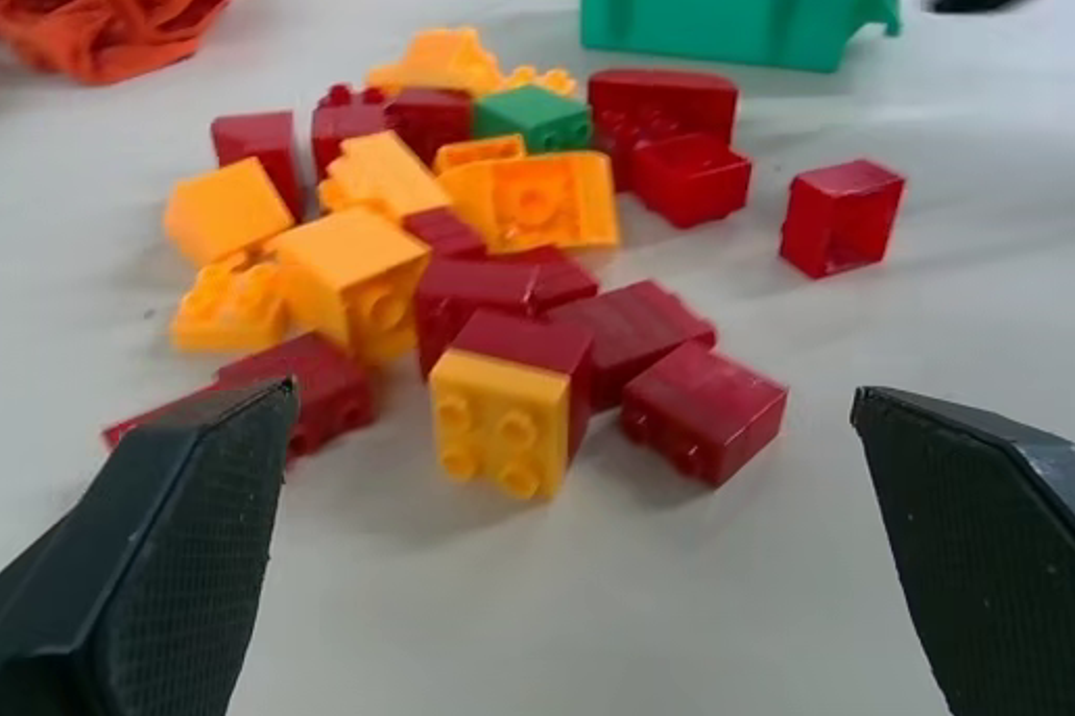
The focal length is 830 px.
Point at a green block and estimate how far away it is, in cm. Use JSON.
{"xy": [554, 122], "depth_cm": 30.7}
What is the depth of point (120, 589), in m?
0.059
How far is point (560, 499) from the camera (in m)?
0.204
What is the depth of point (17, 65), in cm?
48.7
